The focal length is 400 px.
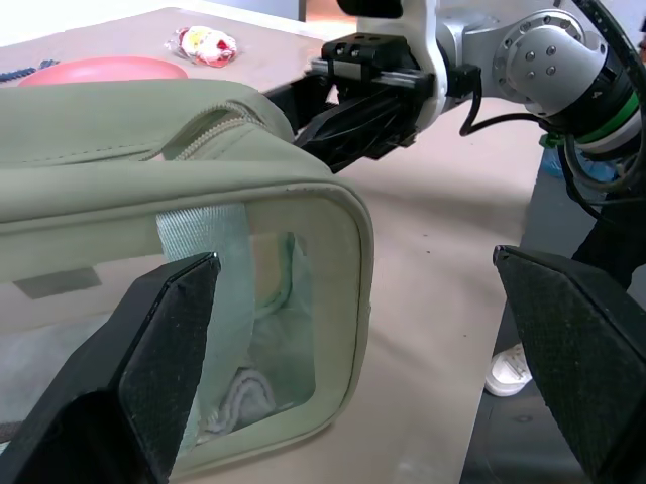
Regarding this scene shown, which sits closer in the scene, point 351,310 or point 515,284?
point 515,284

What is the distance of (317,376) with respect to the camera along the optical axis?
19.1 centimetres

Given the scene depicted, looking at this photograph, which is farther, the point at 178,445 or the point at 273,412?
the point at 273,412

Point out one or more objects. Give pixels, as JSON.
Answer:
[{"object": "clear panel", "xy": [287, 348]}]

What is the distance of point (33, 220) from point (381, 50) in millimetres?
169

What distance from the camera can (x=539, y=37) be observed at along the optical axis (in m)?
0.237

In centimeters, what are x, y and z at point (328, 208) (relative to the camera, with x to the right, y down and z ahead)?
(0.2, -1.1, 13.4)

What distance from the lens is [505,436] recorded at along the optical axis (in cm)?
39.7

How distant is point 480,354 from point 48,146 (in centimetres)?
25.4

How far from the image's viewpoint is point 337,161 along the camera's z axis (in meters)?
0.198

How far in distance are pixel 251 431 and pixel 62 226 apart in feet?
0.471

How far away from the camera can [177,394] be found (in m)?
0.073

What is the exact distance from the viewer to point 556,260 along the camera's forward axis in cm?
8.1

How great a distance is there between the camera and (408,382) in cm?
23.7

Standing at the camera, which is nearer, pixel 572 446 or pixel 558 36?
pixel 572 446

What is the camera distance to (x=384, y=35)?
0.698ft

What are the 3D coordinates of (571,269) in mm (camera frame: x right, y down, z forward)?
(48, 6, 76)

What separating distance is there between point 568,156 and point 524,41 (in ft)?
0.345
